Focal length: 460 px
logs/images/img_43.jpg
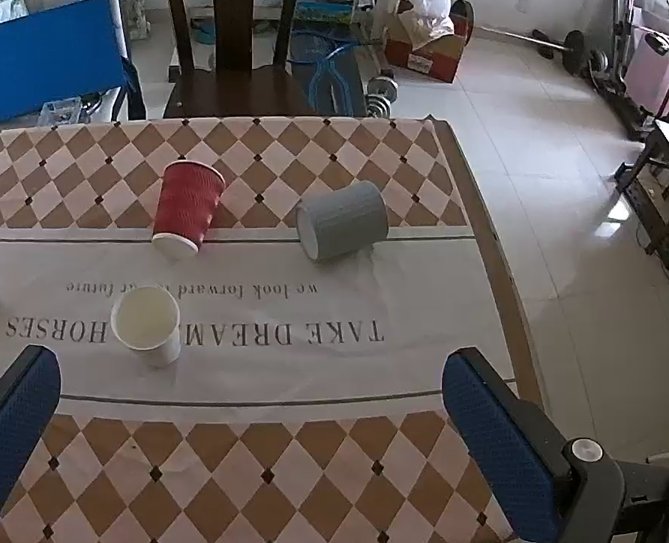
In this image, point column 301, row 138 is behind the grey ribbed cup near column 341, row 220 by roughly 17.6 cm.
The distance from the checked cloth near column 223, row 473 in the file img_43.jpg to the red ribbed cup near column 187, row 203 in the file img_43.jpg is 33.6 cm.
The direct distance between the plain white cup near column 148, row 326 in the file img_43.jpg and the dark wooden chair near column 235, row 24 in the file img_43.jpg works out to 112.0 cm.
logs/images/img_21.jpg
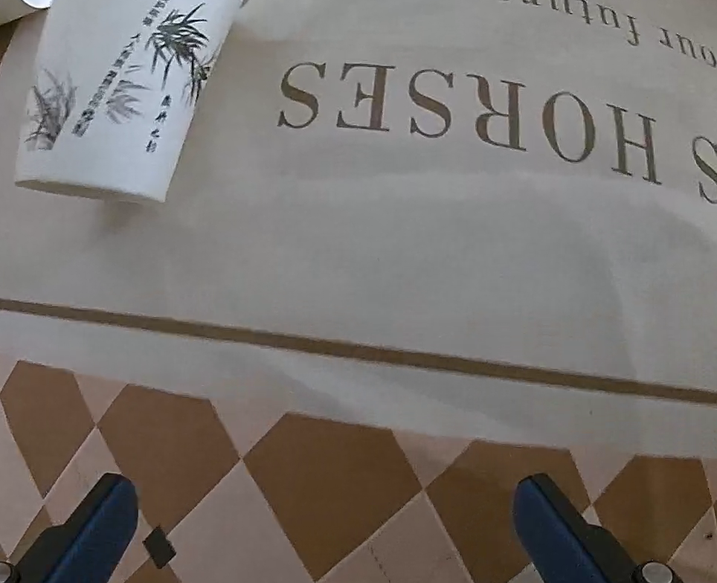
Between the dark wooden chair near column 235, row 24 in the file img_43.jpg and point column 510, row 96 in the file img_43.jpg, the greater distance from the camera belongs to point column 510, row 96 in the file img_43.jpg.
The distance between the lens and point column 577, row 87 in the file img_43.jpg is 246.7 cm.
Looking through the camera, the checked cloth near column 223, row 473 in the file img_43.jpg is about 46.7 cm away.
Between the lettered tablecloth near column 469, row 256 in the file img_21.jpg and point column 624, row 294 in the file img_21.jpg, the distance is 5.7 cm.
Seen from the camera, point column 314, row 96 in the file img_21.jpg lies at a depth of 15.6 cm.
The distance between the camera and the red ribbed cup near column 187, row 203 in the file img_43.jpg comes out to 56.5 cm.
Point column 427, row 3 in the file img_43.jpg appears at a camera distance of 189.0 cm.
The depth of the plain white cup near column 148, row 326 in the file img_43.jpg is 47.8 cm.
